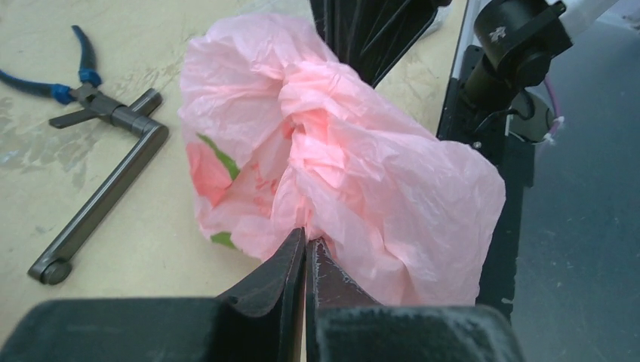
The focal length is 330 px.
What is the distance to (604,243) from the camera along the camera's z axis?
365 mm

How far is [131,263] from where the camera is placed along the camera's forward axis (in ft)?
1.063

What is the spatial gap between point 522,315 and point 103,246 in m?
0.433

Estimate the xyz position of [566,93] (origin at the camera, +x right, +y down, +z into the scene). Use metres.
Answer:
(0.350, -0.132, 0.465)

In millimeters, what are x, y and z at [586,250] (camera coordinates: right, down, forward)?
(294, 74, 360)

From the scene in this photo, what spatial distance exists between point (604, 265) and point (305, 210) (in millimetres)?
391

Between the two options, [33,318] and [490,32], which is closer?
[33,318]

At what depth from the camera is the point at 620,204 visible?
39.0cm

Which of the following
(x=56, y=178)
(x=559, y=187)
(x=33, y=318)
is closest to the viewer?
(x=33, y=318)

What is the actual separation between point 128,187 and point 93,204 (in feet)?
0.135

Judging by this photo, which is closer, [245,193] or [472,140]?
[245,193]

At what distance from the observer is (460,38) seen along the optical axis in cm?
50.3

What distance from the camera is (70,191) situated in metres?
0.351

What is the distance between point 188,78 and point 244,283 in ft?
0.514

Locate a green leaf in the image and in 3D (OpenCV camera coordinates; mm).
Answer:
(229, 167), at (-61, -10, 209)

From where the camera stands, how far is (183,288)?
12.52 inches

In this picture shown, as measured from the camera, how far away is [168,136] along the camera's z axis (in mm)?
391

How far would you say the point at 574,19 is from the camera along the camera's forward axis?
302mm
